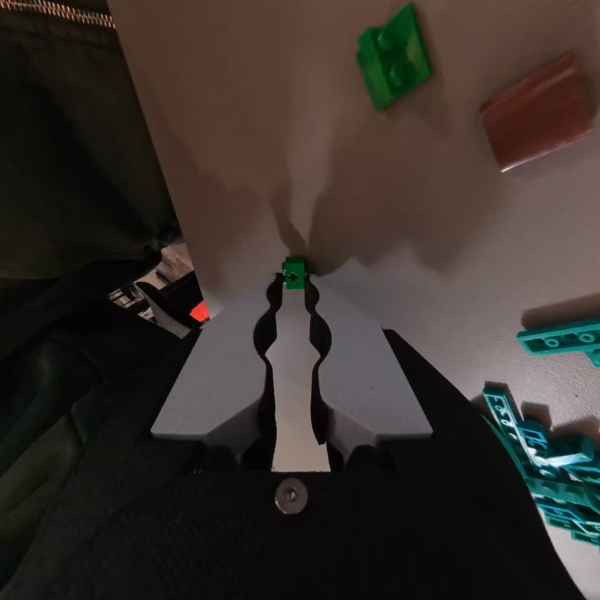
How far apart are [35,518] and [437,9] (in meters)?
0.257

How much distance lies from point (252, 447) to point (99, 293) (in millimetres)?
202

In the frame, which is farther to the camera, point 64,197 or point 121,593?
point 64,197

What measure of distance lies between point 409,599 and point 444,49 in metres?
0.109

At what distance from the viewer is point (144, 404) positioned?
0.070 metres

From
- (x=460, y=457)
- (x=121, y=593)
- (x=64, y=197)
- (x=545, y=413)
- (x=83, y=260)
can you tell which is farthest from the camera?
(x=83, y=260)

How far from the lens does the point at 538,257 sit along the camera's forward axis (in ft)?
0.268

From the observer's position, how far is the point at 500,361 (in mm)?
108

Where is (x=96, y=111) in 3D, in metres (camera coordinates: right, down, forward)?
(-0.142, -0.131, 0.192)

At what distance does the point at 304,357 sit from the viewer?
217 mm

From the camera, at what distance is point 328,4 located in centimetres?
7.9

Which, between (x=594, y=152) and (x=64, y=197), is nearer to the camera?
(x=594, y=152)

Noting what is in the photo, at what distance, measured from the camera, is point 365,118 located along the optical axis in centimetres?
9.0

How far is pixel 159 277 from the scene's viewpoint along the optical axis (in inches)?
111.10

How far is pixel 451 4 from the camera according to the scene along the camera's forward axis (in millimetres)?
65

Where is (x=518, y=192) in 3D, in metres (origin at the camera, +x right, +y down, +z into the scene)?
(0.058, -0.028, 0.076)

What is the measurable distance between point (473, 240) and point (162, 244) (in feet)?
1.031

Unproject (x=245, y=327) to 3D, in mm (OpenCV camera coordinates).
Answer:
(-19, 9, 96)

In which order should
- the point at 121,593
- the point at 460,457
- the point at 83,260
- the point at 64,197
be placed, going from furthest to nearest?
the point at 83,260
the point at 64,197
the point at 460,457
the point at 121,593

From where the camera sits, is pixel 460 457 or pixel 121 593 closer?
pixel 121 593

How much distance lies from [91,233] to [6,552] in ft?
0.654

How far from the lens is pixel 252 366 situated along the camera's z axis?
0.081 m

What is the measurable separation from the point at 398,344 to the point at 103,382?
21.5cm
